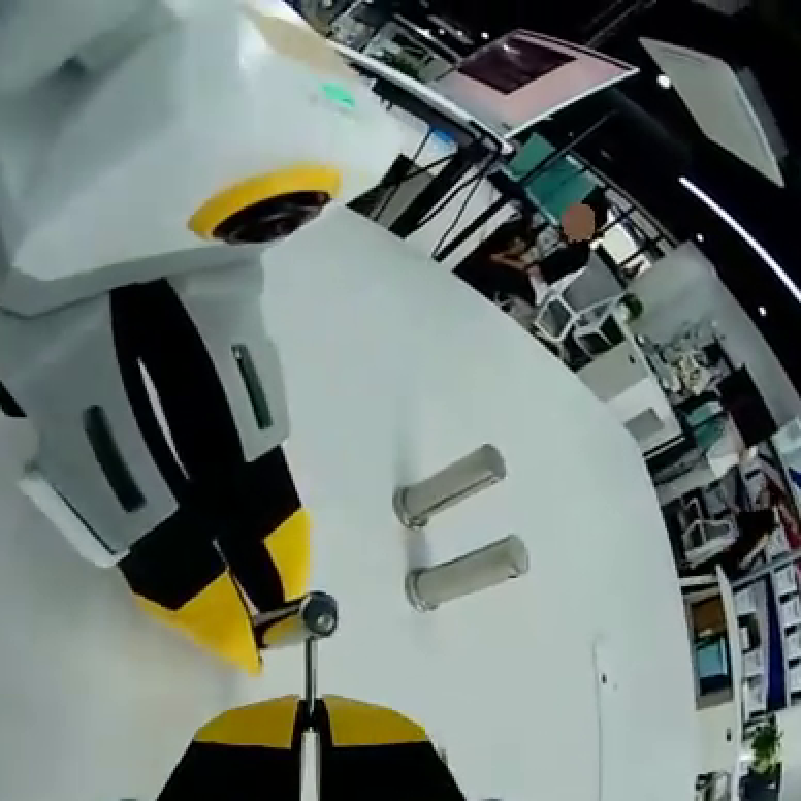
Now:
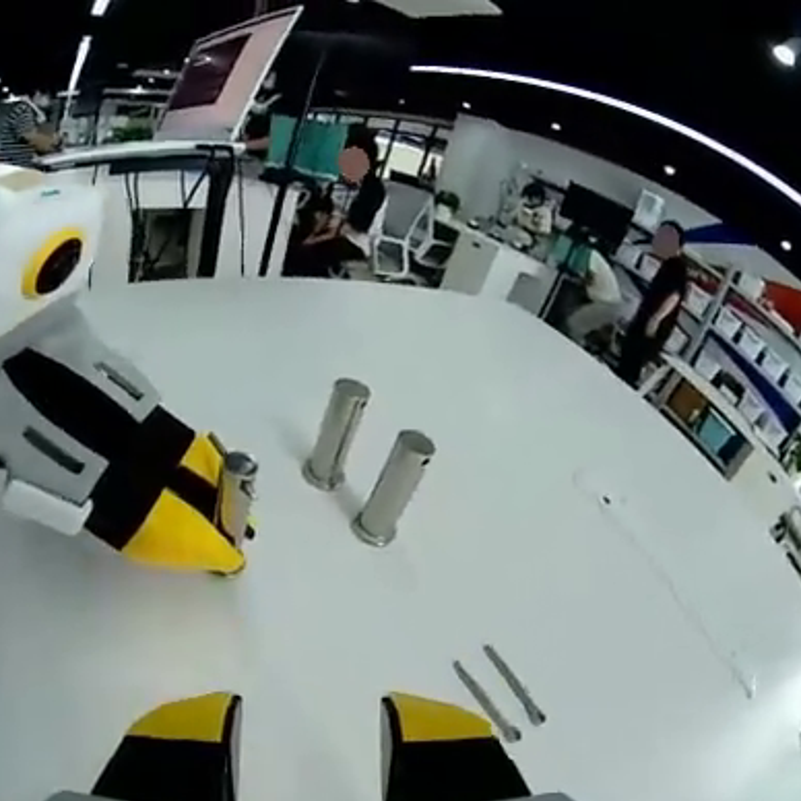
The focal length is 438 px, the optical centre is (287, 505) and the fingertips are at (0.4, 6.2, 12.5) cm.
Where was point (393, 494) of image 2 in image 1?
[463, 578]
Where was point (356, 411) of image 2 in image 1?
[481, 483]
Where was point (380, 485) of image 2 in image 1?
[457, 562]
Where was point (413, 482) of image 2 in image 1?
[488, 582]
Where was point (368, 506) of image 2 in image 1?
[433, 570]
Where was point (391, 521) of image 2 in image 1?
[443, 596]
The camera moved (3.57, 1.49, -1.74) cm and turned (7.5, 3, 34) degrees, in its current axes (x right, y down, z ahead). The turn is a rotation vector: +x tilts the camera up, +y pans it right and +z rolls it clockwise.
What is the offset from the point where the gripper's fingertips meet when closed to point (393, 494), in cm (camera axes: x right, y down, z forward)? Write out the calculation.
Match in image 1: (463, 578)
Lens distortion: too large to triangulate
Depth ≈ 21.6 cm
Right of the camera = (x - centre x) * depth / focal length = (393 - 287) * 21.6 / 438 = 5.2 cm
Down from the camera = (y - centre y) * depth / focal length = (494 - 505) * 21.6 / 438 = -0.5 cm
From the fingertips = (right, down, depth) - fingertips = (5.2, -0.5, 21.6) - (0.4, 6.2, 12.5) = (4.8, -6.7, 9.1) cm
If I closed now, would that point be between the fingertips? no
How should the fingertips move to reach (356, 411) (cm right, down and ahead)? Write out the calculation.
Match in image 1: (481, 483)
Lens distortion: too large to triangulate
Depth ≈ 22.7 cm
Right of the camera ≈ 3.7 cm
Down from the camera ≈ -5.0 cm
From the fingertips = (right, down, depth) - fingertips = (3.7, -5.0, 22.7) - (0.4, 6.2, 12.5) = (3.3, -11.2, 10.2) cm
If I closed now, would that point be between the fingertips? no
